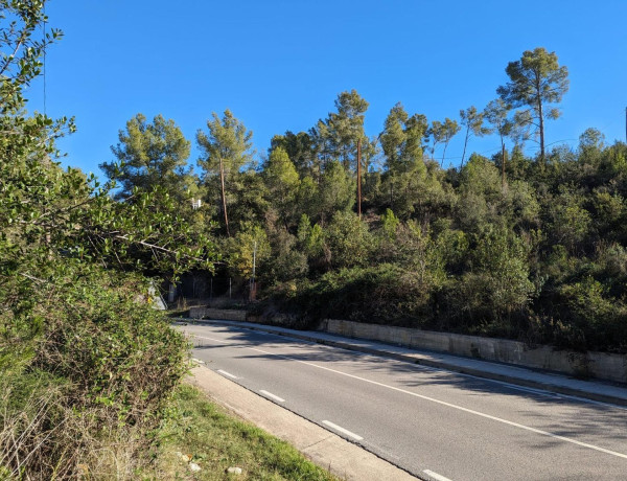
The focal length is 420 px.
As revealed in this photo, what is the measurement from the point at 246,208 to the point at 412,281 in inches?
1142

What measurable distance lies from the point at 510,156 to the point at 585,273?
37239 mm

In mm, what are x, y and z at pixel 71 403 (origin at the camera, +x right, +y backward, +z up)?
(-2279, -3990, -1531)

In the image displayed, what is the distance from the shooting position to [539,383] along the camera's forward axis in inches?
401

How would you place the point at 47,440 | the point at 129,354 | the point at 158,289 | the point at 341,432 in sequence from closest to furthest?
the point at 47,440, the point at 129,354, the point at 158,289, the point at 341,432

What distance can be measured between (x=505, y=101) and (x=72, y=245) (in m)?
45.7

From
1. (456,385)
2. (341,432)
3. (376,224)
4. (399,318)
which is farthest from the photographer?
(376,224)

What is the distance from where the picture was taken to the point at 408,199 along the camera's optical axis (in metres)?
42.8

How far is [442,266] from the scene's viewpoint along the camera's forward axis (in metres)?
18.4

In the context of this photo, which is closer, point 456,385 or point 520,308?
point 456,385

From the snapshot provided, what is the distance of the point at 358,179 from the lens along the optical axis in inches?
1416

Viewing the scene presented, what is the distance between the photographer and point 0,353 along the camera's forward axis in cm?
374

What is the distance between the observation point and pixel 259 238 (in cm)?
3569

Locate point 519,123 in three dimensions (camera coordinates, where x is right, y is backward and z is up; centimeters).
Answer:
(2066, -4241, 1166)

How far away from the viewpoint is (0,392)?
11.4 feet

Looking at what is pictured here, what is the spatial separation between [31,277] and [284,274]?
90.4 ft

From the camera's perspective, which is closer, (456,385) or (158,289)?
(158,289)

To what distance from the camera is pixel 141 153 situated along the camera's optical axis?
1526 inches

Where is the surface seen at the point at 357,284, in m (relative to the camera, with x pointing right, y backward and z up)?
(2.20, -20.95, -2.20)

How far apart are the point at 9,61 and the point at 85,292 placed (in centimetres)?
220

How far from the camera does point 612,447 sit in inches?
240

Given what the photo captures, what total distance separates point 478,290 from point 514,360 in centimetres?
326

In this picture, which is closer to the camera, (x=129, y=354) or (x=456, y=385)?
(x=129, y=354)
